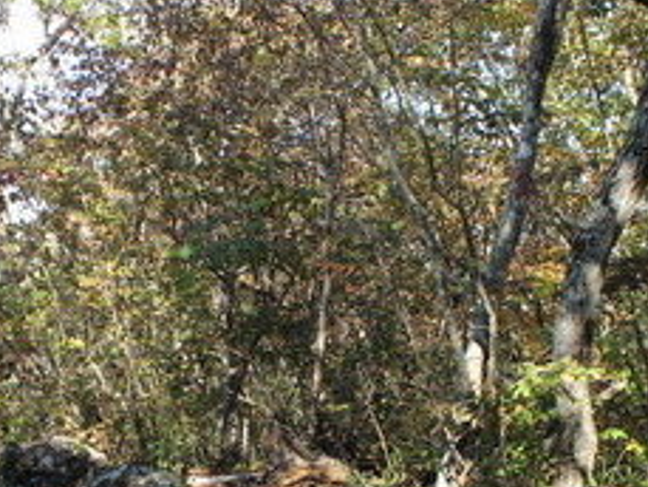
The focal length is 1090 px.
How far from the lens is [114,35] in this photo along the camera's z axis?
807 centimetres

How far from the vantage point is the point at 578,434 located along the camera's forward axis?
4.98 metres

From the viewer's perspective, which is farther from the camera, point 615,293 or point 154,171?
point 154,171

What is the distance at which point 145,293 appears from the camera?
7.59 meters

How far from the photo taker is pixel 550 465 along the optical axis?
4976mm

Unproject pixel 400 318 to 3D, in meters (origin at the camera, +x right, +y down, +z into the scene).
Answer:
(0.51, 0.52, 7.59)

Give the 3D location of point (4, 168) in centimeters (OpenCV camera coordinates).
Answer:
(-232, -55, 780)

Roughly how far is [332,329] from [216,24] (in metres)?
2.30

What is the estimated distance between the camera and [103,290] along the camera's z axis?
24.7 feet

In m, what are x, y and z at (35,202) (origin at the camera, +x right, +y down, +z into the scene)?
(-2.14, -0.31, 7.96)

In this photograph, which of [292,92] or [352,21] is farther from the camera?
[292,92]

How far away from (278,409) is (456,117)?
2817mm

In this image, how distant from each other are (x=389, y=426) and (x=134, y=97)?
9.59 feet

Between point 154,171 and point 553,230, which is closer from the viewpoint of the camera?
point 553,230

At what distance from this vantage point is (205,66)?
753cm

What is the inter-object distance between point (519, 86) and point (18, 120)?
3649 millimetres

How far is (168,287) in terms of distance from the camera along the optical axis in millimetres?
7586

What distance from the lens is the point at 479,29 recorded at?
6.78m

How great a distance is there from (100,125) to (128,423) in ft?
7.13

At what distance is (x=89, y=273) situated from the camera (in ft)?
25.0

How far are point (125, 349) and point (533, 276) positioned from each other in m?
2.78
